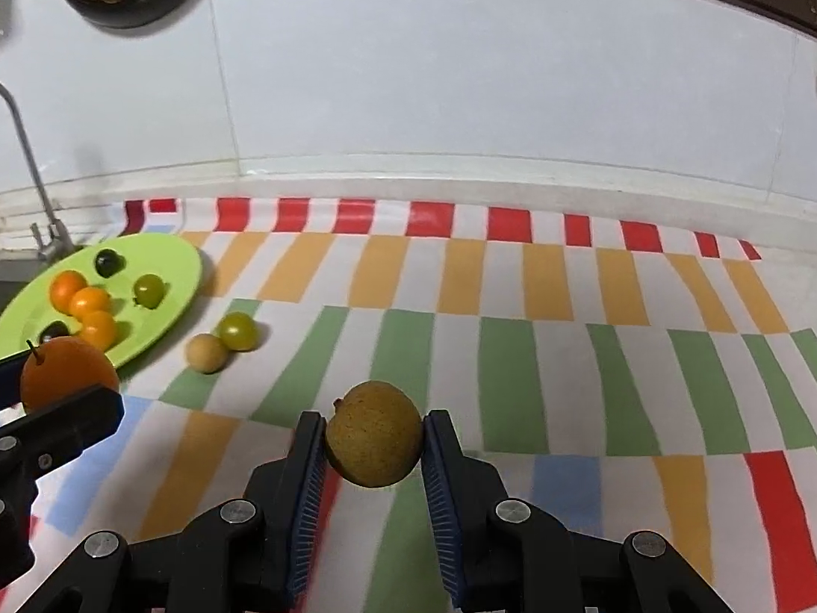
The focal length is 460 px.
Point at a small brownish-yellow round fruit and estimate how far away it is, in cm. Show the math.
Pixel: (373, 432)
Edges: (373, 381), (373, 487)
Apparent size = 487 - 381 = 106 px
True size: about 2.6 cm
Distance from the camera = focal length * true size / apparent size = 460 * 2.6 / 106 = 11.3 cm
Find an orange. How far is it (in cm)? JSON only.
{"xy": [61, 365], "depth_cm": 13.1}
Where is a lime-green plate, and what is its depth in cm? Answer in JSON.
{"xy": [169, 257], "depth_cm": 39.8}
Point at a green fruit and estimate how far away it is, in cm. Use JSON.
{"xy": [236, 331], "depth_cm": 30.3}
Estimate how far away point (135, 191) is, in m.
0.487
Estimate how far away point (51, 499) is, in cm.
21.2
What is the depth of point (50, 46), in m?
0.391
